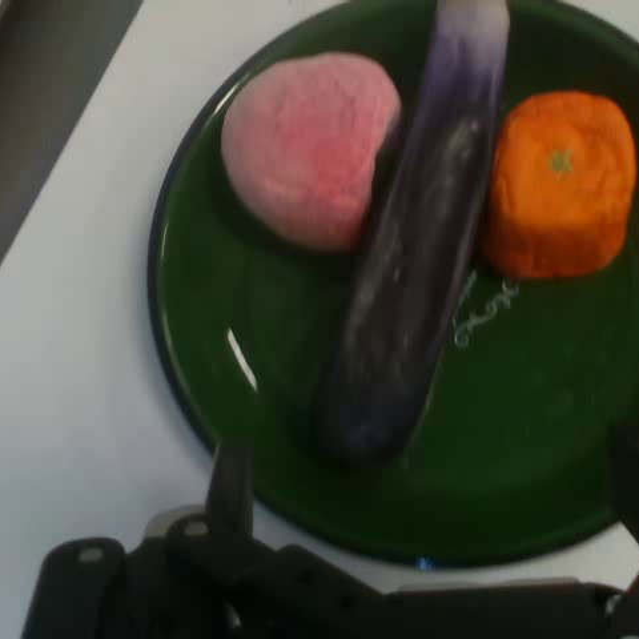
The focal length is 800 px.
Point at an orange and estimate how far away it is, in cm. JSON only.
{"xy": [555, 180], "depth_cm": 28.3}
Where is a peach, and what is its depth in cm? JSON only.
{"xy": [309, 148], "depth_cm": 28.9}
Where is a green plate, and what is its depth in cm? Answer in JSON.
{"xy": [276, 346], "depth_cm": 33.1}
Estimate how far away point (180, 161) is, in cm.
32.2
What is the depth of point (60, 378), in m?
0.345
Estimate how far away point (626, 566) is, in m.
0.294
